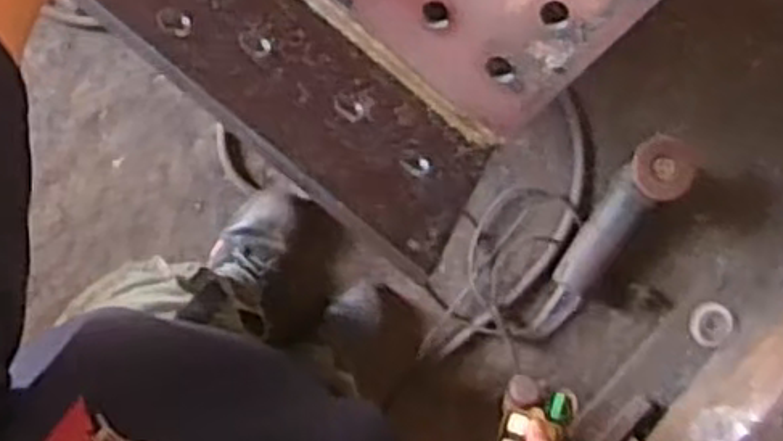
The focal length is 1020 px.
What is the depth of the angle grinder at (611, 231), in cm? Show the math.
Edges: (691, 151), (533, 320)
Physical size ≈ 34.6 cm
Size in the image = √((691 − 533)² + (320 − 151)²) = 231 px
Distance = focal length × physical size ÷ size in the image = 1020 × 34.6 ÷ 231 = 152.8 cm
